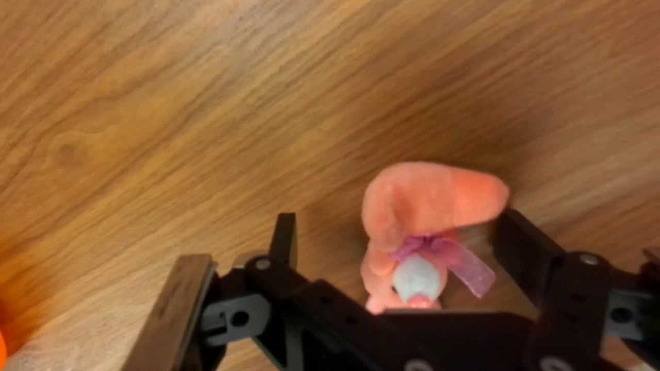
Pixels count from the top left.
the pink toy at [428, 198] or the brown table at [154, 129] in front:
pink toy
the spot at pixel [317, 125] or the purple ribbon at [472, 268] in front:
purple ribbon at [472, 268]
the spot at pixel [429, 241] or the spot at pixel [87, 223] in front:
spot at pixel [429, 241]
the spot at pixel [113, 303] or the spot at pixel [433, 24] in front:
spot at pixel [433, 24]
the spot at pixel [171, 180] or the spot at pixel [636, 286] in front:
spot at pixel [636, 286]
true distance the purple ribbon at [472, 268] to the pink toy at [428, 198] (centimeters):
3
the brown table at [154, 129] to the spot at pixel [317, 125] dist (centimeters):
8
